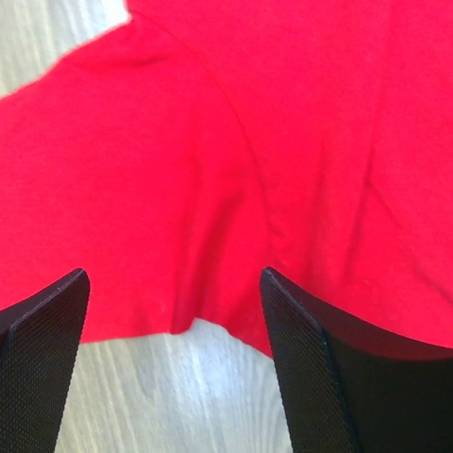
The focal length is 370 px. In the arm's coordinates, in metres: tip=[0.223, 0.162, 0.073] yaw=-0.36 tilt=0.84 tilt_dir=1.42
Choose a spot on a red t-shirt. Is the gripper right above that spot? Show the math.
Red t-shirt: pixel (220, 141)
Where the gripper would land: (200, 258)
Error right in the picture: about 0.012 m
Error up in the picture: about 0.064 m
Picture right, in the arm's axes = (cos(yaw), sin(yaw)) = (cos(-0.36), sin(-0.36)) = (0.936, -0.352)
Picture up, in the arm's axes = (-sin(yaw), cos(yaw)) = (0.352, 0.936)
Move = error right * picture right + error up * picture up = 0.012 * (0.936, -0.352) + 0.064 * (0.352, 0.936) = (0.034, 0.056) m
New position = tip + move = (0.223, 0.162) + (0.034, 0.056) = (0.257, 0.218) m
Distance to move = sqrt(0.034^2 + 0.056^2) = 0.066 m
Lined up (within 0.02 m)? 0.066 >= 0.02, so no
